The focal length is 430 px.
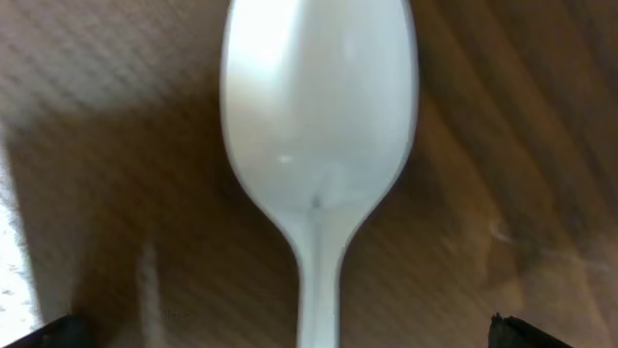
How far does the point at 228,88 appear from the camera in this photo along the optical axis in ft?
0.266

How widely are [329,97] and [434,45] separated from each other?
0.024m

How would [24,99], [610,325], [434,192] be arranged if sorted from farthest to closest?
[610,325], [434,192], [24,99]

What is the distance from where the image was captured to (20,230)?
82 millimetres

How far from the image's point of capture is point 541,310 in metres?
0.116

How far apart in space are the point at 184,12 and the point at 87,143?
3.1 cm

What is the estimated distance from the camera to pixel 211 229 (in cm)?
9.0

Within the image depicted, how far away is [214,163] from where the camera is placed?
0.281ft

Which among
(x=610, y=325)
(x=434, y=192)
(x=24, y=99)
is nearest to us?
(x=24, y=99)

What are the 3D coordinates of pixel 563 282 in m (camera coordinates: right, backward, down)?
(0.067, -0.114, 0.029)

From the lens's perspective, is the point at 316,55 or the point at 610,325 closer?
the point at 316,55

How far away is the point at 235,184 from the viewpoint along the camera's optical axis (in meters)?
0.088

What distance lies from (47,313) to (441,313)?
0.306ft

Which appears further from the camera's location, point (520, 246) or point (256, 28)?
point (520, 246)

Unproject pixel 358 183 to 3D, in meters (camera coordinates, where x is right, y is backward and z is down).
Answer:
(0.010, -0.091, 0.002)

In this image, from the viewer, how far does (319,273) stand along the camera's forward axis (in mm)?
97

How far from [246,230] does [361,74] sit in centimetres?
4.0

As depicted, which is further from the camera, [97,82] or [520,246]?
[520,246]

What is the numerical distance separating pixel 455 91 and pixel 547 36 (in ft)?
0.072

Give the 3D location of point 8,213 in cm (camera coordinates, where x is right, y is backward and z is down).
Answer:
(-6.0, -8.1, 0.8)

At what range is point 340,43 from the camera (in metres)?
0.081

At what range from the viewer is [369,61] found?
0.083 metres
